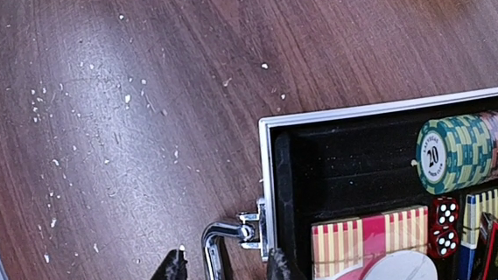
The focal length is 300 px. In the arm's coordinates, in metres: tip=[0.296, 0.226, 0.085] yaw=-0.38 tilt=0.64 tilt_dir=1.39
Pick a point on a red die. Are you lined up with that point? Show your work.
Red die: pixel (444, 239)
Where the gripper would land if lowered straight down: (241, 232)
Offset right in the picture ≈ 0.115 m
Offset up in the picture ≈ -0.016 m
Picture right, in the arm's axes = (cos(yaw), sin(yaw)) = (cos(-0.38), sin(-0.38)) = (0.929, -0.371)
Picture up, in the arm's axes = (-sin(yaw), cos(yaw)) = (0.371, 0.929)
Move = offset right · picture right + offset up · picture up = 0.115 · (0.929, -0.371) + (-0.016) · (0.371, 0.929) = (0.101, -0.058) m
Goal = tip + move = (0.296, 0.226) + (0.101, -0.058) = (0.397, 0.168) m
Length of the move = √(0.101² + (-0.058)²) = 0.116 m
Lined up (within 0.02 m)? 0.116 ≥ 0.02, so no
